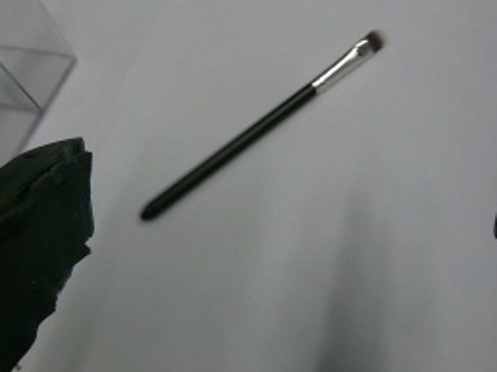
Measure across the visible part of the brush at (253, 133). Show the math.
Actual size ≈ 15.7 cm
Edge pixels: (143, 218), (380, 36)
Size in the image = √((380 − 143)² + (218 − 36)²) = 299 px
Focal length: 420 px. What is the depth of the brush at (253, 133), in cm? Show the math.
Depth = focal length × actual size / size in the image = 420 × 15.7 / 299 = 22.1 cm
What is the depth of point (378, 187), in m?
0.184
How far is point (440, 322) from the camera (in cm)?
15.3
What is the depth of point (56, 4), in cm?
27.4
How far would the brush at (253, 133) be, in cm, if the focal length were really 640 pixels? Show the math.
Depth = focal length × actual size / size in the image = 640 × 15.7 / 299 = 33.6 cm
